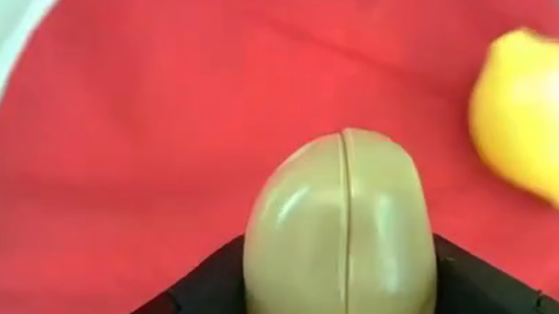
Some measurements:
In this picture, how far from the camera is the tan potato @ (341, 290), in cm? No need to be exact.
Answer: 8 centimetres.
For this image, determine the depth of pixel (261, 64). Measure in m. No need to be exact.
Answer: 0.17 metres.
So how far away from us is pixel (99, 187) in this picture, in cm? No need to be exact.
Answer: 16 centimetres.
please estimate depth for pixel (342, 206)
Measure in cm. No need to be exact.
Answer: 8 centimetres.
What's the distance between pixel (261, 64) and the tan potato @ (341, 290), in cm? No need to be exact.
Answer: 11 centimetres.
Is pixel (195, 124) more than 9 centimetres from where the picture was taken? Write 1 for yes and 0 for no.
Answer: 1
